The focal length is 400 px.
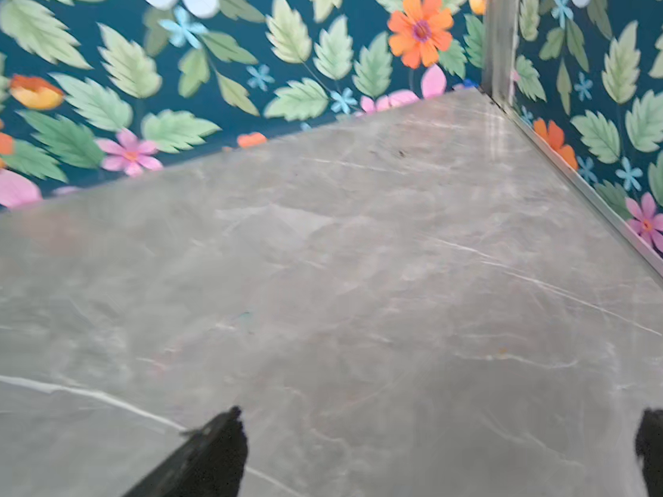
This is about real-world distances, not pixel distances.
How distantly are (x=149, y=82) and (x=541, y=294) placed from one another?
1.504 feet

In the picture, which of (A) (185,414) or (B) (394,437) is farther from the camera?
(A) (185,414)

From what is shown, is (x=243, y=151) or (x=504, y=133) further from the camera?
(x=243, y=151)

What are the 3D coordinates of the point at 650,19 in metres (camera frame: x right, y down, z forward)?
(0.259, -0.176, 0.259)

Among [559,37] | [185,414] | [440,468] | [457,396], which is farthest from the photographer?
[559,37]

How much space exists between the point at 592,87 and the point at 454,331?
0.283 m

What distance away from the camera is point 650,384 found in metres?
0.225

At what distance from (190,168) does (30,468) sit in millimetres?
284

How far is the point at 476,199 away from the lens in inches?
14.43

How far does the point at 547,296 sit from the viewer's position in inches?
11.17

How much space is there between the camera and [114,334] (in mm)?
379

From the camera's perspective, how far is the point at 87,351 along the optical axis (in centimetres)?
37.5

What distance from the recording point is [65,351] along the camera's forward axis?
1.245ft

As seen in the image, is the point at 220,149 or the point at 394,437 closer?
the point at 394,437

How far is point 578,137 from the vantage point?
39.8 cm

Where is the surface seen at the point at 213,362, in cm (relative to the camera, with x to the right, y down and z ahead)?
(-7.8, 7.5, 33.4)

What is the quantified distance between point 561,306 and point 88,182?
1.777 feet

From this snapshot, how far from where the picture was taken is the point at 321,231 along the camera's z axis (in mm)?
393

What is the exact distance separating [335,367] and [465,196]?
190mm

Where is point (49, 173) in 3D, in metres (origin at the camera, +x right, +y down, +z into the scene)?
(-0.303, -0.086, 0.549)

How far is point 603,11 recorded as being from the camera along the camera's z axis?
0.306 metres

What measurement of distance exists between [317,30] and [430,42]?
144mm

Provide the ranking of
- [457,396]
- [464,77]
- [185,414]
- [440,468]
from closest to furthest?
[440,468] → [457,396] → [185,414] → [464,77]
